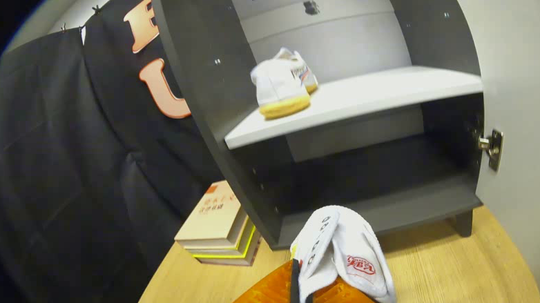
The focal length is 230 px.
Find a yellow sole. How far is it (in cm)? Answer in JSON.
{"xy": [285, 107], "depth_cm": 24.3}
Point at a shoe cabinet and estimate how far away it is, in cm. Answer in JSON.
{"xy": [194, 49], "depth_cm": 22.7}
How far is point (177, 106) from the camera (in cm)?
69.2
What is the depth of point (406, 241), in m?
0.37
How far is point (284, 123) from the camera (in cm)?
24.3
